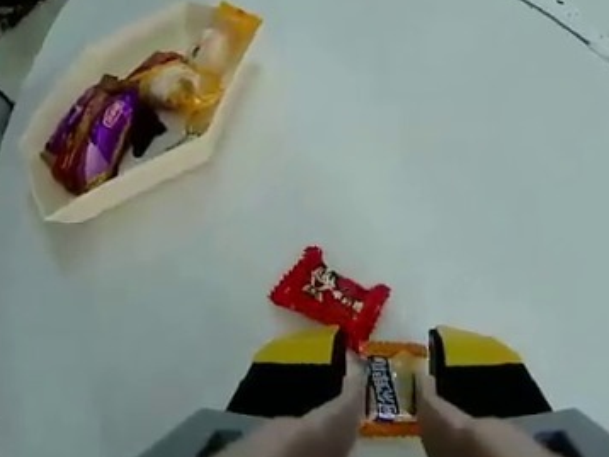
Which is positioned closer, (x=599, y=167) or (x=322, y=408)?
(x=322, y=408)

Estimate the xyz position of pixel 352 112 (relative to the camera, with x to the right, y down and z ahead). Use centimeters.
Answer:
(2.8, -7.0, 20.7)

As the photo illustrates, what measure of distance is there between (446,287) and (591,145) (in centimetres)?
13.5

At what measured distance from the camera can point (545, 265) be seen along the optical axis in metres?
0.141

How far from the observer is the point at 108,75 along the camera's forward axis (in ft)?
0.812

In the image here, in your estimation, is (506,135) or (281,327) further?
(506,135)

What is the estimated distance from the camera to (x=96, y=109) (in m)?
0.214

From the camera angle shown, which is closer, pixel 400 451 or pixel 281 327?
pixel 400 451

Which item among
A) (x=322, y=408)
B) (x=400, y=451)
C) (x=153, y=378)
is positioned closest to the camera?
(x=322, y=408)

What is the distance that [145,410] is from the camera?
146 mm

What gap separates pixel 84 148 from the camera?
19.4cm

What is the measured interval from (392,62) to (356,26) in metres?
0.060

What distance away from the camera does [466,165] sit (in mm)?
175

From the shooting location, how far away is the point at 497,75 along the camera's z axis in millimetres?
204

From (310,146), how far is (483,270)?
0.115 metres

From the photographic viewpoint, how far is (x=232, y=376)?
149 millimetres

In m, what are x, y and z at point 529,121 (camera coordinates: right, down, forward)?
(0.136, -0.064, 0.181)

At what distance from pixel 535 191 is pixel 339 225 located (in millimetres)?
105

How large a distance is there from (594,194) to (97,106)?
1.057ft

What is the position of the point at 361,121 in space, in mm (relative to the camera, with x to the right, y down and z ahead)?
(33, -63, 202)

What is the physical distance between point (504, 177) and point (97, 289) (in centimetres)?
23.5

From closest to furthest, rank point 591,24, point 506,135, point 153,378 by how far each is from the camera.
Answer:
point 153,378 → point 506,135 → point 591,24

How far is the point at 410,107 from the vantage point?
201 mm
